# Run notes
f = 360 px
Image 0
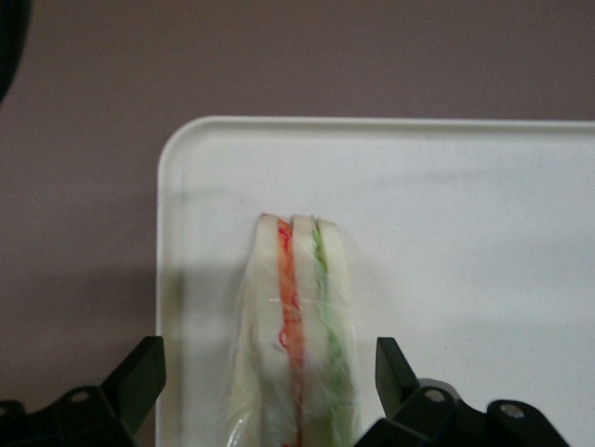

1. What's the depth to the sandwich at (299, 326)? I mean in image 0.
Around 17.6 centimetres
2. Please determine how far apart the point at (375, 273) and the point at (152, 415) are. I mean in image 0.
Around 16.5 centimetres
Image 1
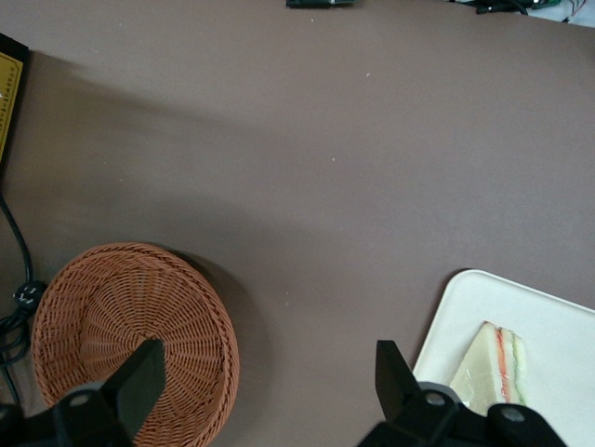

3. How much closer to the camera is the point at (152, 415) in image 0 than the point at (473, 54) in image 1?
20.6 centimetres
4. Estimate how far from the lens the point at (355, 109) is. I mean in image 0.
Around 22.5 centimetres
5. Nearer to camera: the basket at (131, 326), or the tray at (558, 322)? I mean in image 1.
The tray
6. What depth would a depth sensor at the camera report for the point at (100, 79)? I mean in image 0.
Around 22.7 centimetres
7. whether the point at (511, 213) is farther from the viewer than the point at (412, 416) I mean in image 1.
Yep
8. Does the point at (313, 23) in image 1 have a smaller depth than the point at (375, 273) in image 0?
Nope
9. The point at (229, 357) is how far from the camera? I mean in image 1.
Around 43.1 centimetres
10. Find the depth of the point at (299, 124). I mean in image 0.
Around 21.7 centimetres
